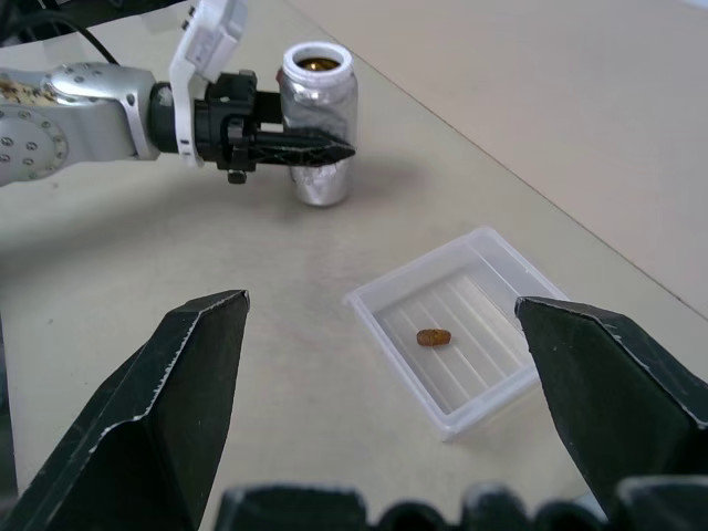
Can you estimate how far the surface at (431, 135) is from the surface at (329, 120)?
146 millimetres
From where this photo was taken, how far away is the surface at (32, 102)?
270 millimetres
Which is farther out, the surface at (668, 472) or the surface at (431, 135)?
the surface at (431, 135)
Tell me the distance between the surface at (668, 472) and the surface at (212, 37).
292 millimetres
